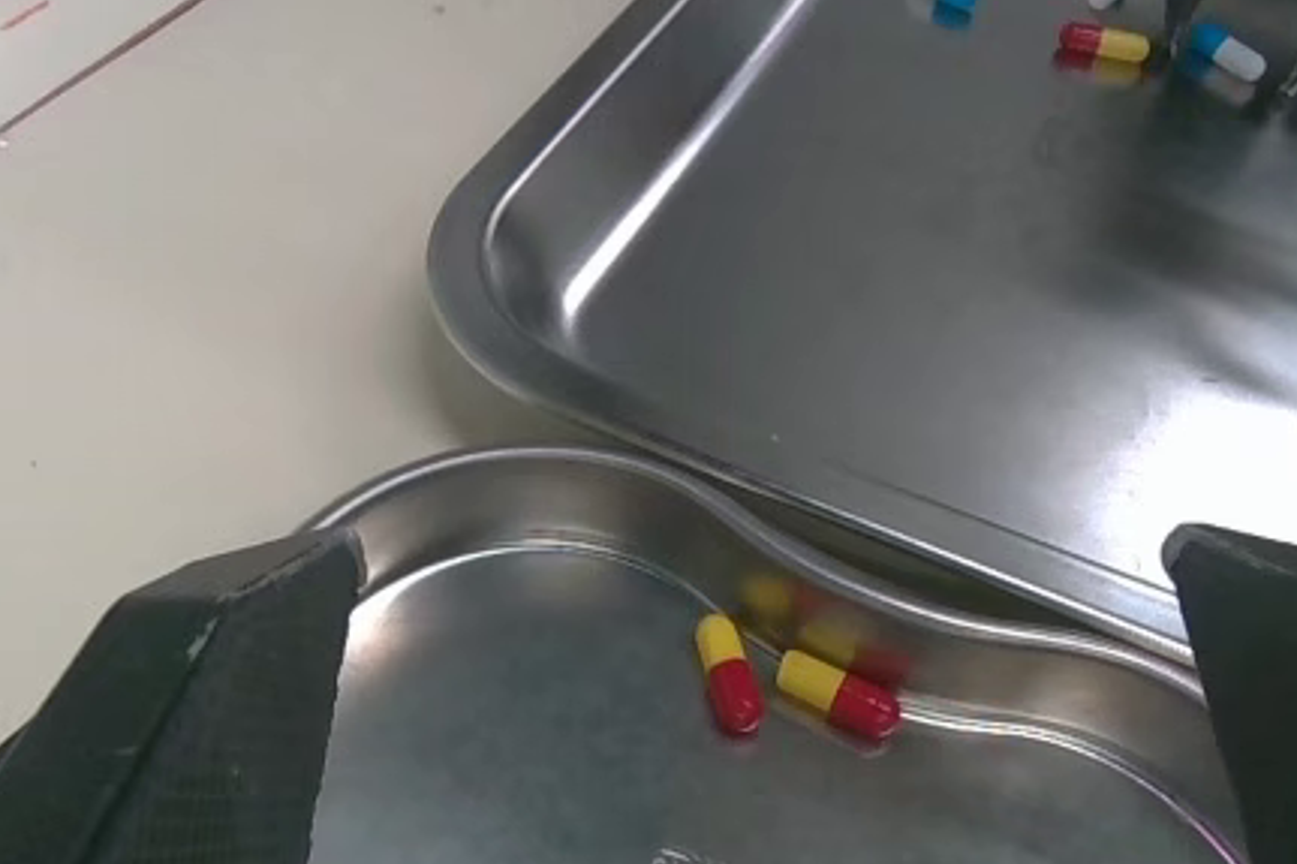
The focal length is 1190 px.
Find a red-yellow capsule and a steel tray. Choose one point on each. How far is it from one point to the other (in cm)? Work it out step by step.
Red-yellow capsule: pixel (859, 705), depth ≈ 19.1 cm
Steel tray: pixel (1000, 308), depth ≈ 25.6 cm
Gap in the image plane ≈ 8.3 cm
Depth gap = 25.6 - 19.1 = 6.5 cm
Distance = √(gap in the image plane² + depth gap²) = √(8.3² + 6.5²) = 10.5 cm
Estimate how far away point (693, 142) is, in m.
0.289
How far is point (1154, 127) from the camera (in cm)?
29.8
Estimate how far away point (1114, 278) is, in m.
0.262
